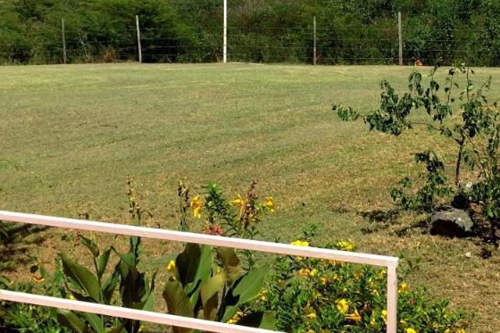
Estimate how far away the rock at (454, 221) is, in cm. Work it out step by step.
Edge pixels: (430, 222), (474, 224)
Actual size ≈ 34.5 cm
Size in pixels = sqrt((474 - 430)^2 + (224 - 222)^2) = 44 px
Focal length ≈ 830 px
Distance from the camera = focal length * actual size / size in pixels = 830 * 34.5 / 44 = 650.8 cm
